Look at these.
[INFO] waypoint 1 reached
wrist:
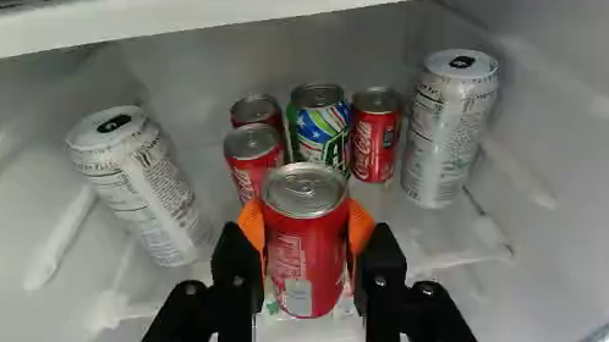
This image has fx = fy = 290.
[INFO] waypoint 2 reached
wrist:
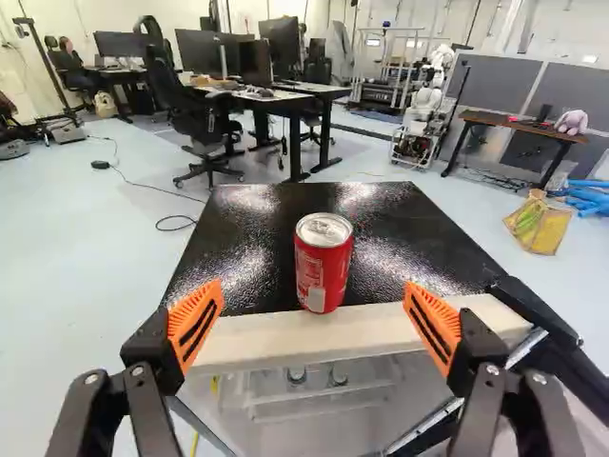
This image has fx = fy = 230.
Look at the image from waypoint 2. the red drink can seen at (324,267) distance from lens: 21.6 cm.
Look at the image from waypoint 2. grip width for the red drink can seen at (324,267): 5.4 cm.
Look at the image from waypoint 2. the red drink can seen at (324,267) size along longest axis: 11.3 cm.
